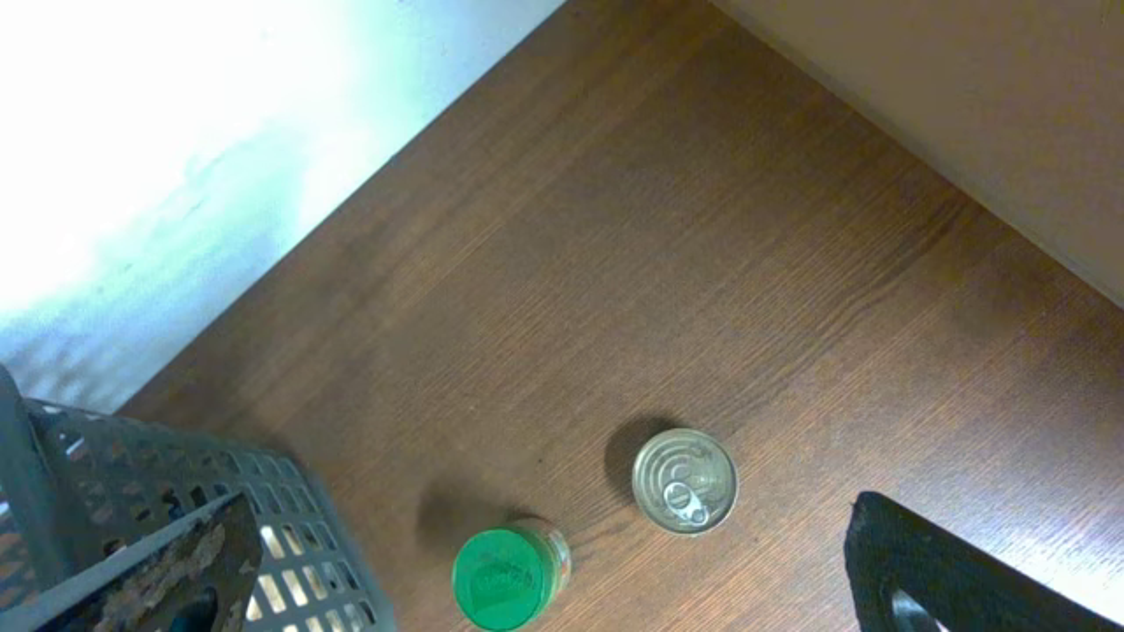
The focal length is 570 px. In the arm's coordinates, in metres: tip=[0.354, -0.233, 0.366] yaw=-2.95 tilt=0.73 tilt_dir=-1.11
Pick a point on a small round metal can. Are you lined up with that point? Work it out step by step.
Small round metal can: pixel (685, 473)
Going straight down, the gripper lands at: (666, 482)
Error right in the picture ≈ 0.014 m
Error up in the picture ≈ 0.006 m
Picture right, in the arm's axes = (cos(yaw), sin(yaw)) = (cos(-2.95), sin(-2.95)) = (-0.982, -0.190)
Picture up, in the arm's axes = (-sin(yaw), cos(yaw)) = (0.190, -0.982)
Move = error right * picture right + error up * picture up = 0.014 * (-0.982, -0.190) + 0.006 * (0.190, -0.982) = (-0.013, -0.009) m
New position = tip + move = (0.354, -0.233) + (-0.013, -0.009) = (0.341, -0.242) m
Distance to move = sqrt((-0.013)^2 + (-0.009)^2) = 0.016 m
Lined up (within 0.02 m)? 0.016 < 0.02, so yes
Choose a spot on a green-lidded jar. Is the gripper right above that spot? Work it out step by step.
Green-lidded jar: pixel (513, 564)
Going straight down, the gripper lands at: (666, 482)
Error right in the picture ≈ -0.100 m
Error up in the picture ≈ -0.053 m
Picture right, in the arm's axes = (cos(yaw), sin(yaw)) = (cos(-2.95), sin(-2.95)) = (-0.982, -0.190)
Picture up, in the arm's axes = (-sin(yaw), cos(yaw)) = (0.190, -0.982)
Move = error right * picture right + error up * picture up = -0.100 * (-0.982, -0.190) + (-0.053) * (0.190, -0.982) = (0.088, 0.071) m
New position = tip + move = (0.354, -0.233) + (0.088, 0.071) = (0.442, -0.162) m
Distance to move = sqrt(0.088^2 + 0.071^2) = 0.113 m
Lined up (within 0.02 m)? 0.113 >= 0.02, so no
